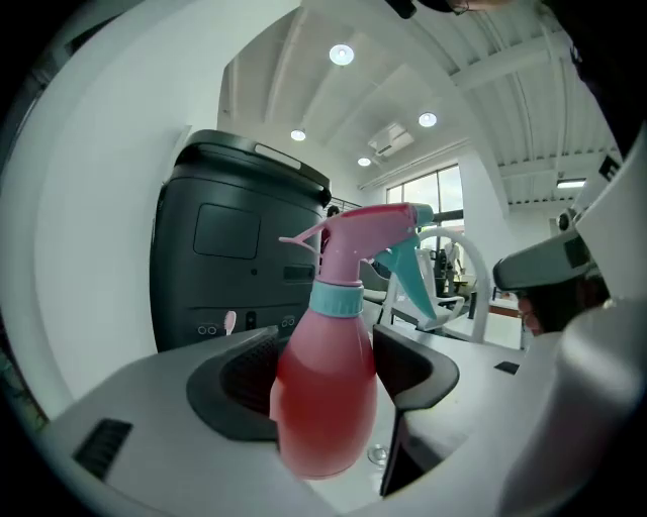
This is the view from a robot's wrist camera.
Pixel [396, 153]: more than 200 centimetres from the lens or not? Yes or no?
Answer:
Yes
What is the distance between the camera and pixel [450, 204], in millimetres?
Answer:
Around 4087 millimetres
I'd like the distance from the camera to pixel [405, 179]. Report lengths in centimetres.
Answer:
Around 544.5 centimetres
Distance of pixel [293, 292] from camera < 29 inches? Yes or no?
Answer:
Yes
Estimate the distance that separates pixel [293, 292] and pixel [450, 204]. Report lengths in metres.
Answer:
Around 5.883 metres
